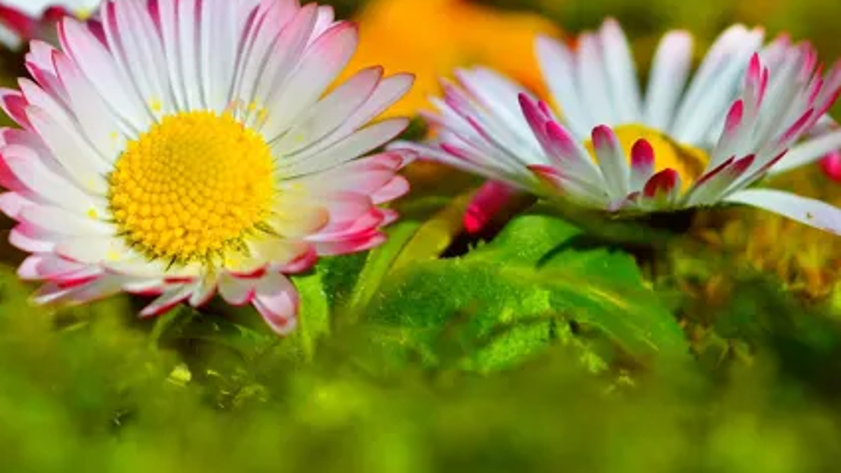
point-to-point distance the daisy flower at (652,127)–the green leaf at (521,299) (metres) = 0.019
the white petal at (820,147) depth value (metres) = 0.115
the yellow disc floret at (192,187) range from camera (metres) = 0.107
